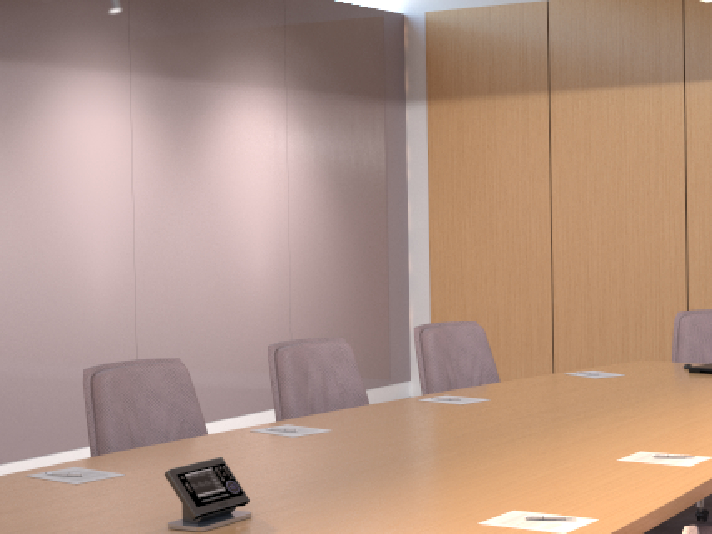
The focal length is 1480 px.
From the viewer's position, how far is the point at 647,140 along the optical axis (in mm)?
10525

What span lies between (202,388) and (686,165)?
3.73 m

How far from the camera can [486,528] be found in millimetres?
3370

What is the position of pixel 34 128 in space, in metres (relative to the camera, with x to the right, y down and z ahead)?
(-1.80, -0.78, 8.50)

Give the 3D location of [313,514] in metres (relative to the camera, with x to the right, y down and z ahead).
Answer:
(-0.10, 0.60, 3.59)

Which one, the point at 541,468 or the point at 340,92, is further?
the point at 340,92

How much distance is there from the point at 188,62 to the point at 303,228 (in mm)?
1613

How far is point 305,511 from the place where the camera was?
11.9 feet

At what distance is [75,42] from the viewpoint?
28.8ft

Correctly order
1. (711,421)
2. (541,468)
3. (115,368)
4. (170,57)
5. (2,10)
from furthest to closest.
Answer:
(170,57)
(2,10)
(115,368)
(711,421)
(541,468)

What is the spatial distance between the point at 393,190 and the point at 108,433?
6578 mm

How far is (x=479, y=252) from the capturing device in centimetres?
1136

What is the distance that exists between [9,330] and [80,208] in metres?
0.87

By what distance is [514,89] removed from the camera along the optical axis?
1113cm

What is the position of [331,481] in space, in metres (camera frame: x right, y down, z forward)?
(-0.06, 0.58, 4.02)

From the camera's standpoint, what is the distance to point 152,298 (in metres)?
9.31

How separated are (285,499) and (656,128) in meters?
7.27

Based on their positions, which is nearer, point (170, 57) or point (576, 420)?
point (576, 420)

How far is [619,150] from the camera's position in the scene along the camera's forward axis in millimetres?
10661

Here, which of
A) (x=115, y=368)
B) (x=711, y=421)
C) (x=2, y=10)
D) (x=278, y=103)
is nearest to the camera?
(x=711, y=421)

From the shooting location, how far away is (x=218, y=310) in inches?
387

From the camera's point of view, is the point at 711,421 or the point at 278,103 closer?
the point at 711,421

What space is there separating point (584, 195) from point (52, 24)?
13.7ft
